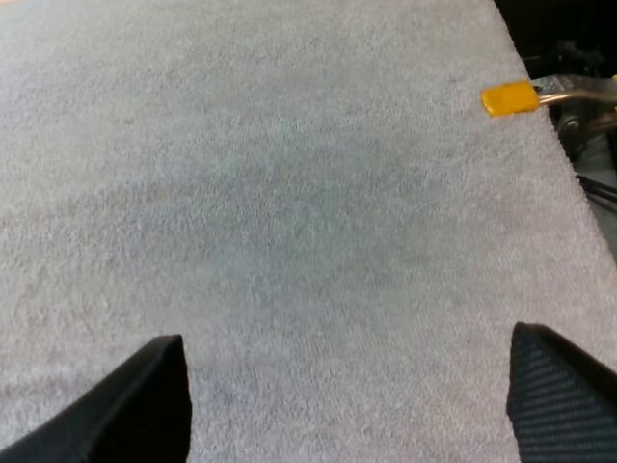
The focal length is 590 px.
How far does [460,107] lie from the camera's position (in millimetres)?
412

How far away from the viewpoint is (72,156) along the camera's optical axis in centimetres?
43.7

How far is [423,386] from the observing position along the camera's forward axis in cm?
29.1

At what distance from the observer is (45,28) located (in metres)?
0.561

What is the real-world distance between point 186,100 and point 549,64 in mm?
861

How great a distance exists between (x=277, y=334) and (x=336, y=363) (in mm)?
38

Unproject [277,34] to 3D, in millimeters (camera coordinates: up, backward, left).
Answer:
(176, -501, 33)

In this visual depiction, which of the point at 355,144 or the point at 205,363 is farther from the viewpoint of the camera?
the point at 355,144

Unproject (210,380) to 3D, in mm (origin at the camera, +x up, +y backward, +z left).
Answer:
(-73, -307, 55)

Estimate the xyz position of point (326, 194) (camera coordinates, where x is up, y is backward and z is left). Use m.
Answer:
(0.030, -0.379, -0.007)

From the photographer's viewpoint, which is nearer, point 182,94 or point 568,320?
point 568,320

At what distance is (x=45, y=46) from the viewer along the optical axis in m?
0.539

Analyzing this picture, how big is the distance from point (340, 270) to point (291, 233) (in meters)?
0.043

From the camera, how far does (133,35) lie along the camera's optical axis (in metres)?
0.533

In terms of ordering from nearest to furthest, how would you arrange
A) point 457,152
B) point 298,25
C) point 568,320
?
point 568,320 < point 457,152 < point 298,25

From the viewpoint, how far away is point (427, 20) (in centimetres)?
48.3

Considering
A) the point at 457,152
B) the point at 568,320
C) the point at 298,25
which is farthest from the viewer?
the point at 298,25

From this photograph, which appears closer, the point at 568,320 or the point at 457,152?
the point at 568,320

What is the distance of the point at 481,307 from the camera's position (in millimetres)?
314

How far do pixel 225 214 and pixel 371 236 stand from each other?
97 mm

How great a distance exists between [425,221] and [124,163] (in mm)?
220

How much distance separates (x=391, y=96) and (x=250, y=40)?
0.481 feet

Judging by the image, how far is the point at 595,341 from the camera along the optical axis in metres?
0.294
